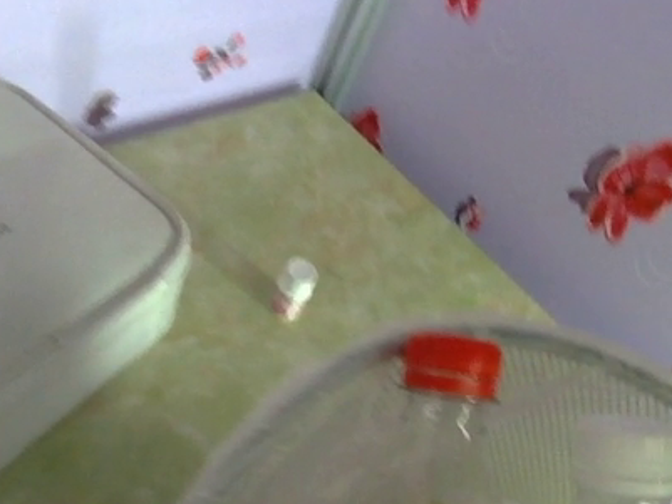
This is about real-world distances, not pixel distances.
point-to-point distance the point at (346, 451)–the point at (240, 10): 568 mm
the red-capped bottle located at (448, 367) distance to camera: 197 mm
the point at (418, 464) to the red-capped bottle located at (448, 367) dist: 32 mm
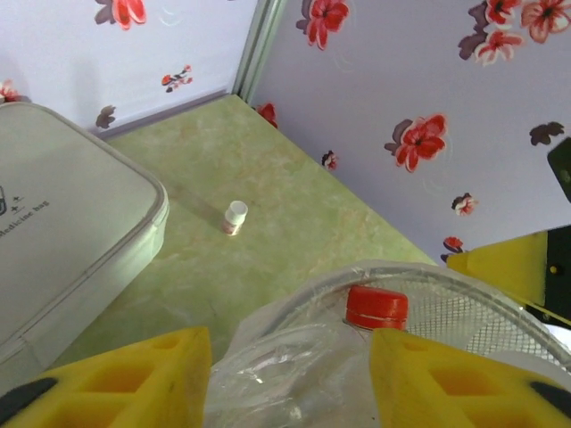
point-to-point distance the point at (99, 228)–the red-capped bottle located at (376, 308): 298 mm
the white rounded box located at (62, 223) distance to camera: 340 mm
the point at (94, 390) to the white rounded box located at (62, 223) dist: 331 mm
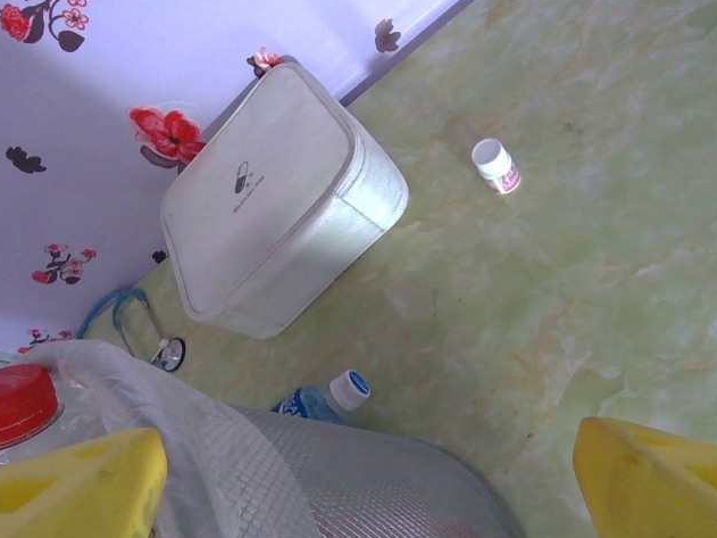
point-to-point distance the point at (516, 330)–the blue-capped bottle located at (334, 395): 161 mm
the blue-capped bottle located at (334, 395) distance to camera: 381 mm
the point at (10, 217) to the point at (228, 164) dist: 340 mm
